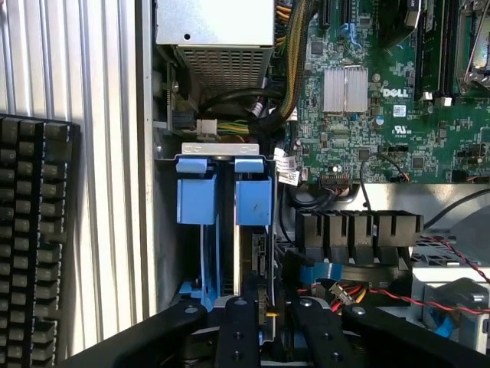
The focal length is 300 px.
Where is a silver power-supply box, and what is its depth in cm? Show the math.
Location: (222, 38)
Edges: (176, 49), (272, 49)
Span in pixels = 272 - 176 = 96 px
True span ≈ 5.2 cm
Distance = focal length · true span / span in pixels = 300 · 5.2 / 96 = 16.2 cm
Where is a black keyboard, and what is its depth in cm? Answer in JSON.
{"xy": [38, 149], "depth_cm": 29.7}
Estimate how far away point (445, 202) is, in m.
0.332
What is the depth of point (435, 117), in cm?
31.2
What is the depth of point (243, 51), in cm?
16.7
